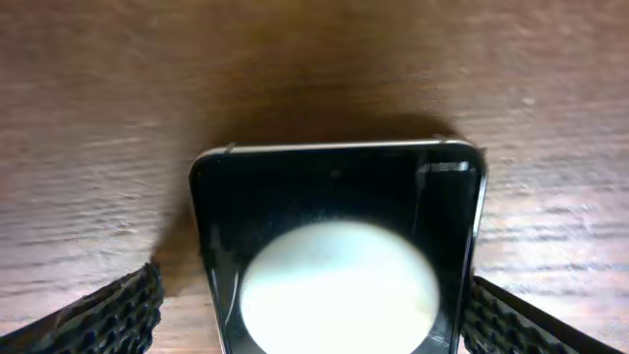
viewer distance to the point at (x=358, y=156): 74mm
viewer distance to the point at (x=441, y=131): 80mm
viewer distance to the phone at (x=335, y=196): 77mm
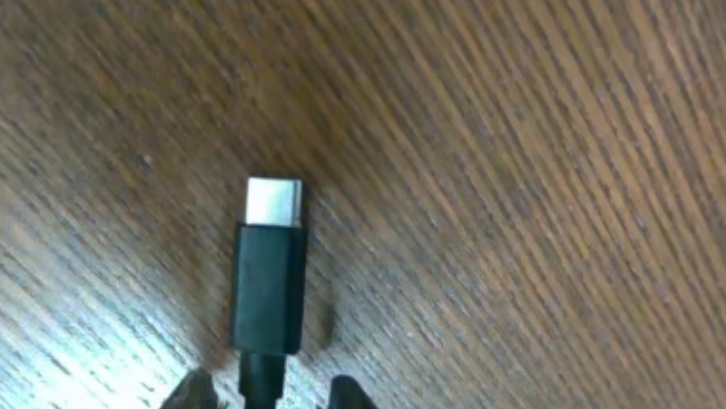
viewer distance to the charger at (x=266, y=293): 89mm
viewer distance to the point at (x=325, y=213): 96mm
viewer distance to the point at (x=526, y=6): 90mm
